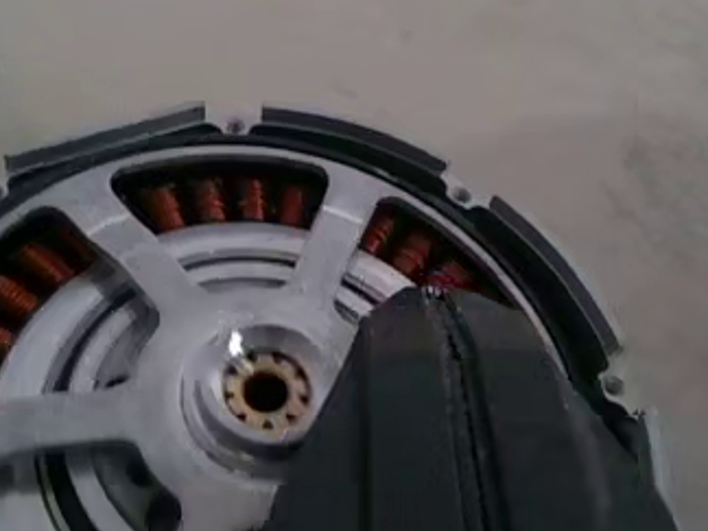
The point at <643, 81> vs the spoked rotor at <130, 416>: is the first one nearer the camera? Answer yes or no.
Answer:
No.
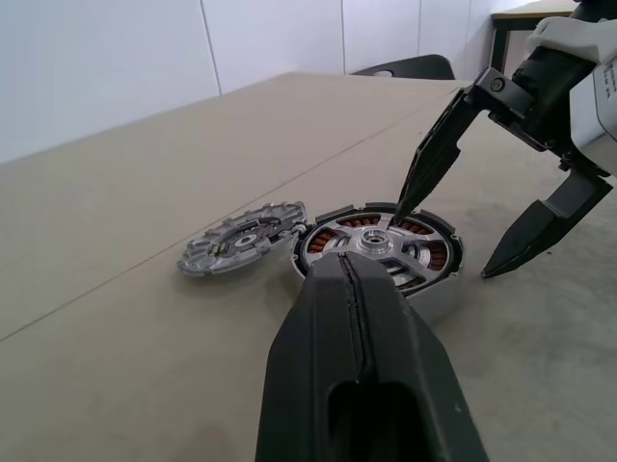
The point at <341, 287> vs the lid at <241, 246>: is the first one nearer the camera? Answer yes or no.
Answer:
Yes.
